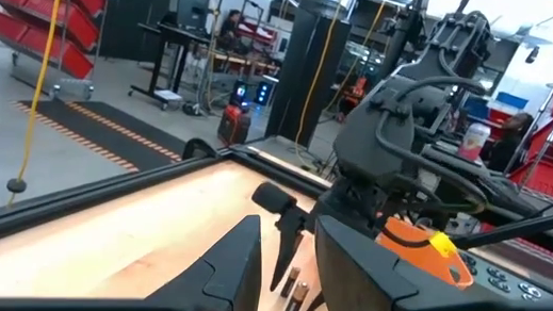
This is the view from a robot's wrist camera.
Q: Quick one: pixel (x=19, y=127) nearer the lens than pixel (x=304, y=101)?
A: yes
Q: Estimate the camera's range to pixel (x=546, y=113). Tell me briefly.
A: It's 2.72 m away.
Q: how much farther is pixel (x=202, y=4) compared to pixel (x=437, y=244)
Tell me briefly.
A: Pixel (x=202, y=4) sits 3.58 m further back.
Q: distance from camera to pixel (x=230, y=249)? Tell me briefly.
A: That's 0.08 m.
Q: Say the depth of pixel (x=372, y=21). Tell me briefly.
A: Approximately 4.48 m.
